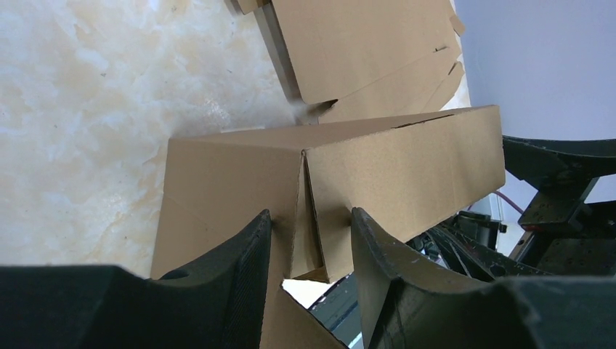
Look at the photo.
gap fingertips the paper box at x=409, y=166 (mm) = 65
